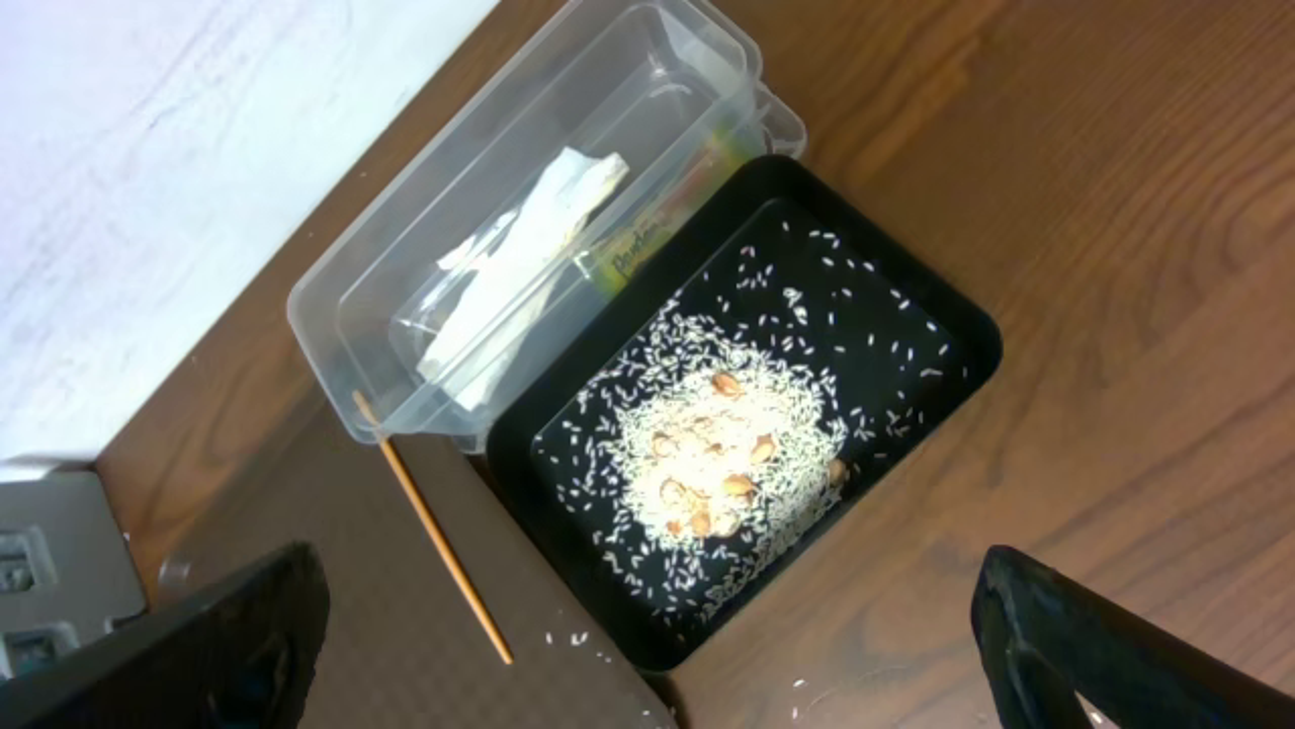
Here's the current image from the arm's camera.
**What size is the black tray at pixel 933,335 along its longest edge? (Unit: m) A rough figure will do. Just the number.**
0.29

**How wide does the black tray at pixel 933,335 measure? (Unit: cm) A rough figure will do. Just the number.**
19

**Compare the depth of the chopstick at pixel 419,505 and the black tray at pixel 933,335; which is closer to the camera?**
black tray

